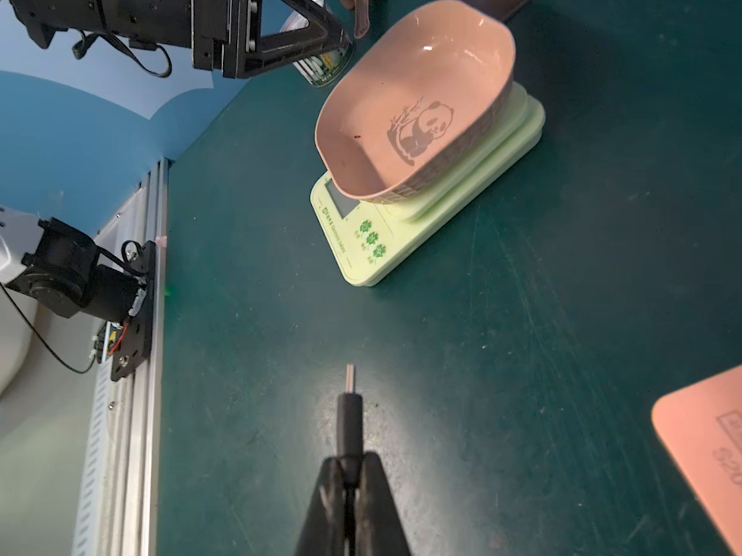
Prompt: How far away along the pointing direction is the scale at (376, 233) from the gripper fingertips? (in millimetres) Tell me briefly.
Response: Around 238 mm to go.

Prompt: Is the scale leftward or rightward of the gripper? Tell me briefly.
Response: That's right.

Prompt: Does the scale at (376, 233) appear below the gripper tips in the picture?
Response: No.

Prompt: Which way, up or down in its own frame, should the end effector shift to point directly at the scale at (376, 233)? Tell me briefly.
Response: It's down.

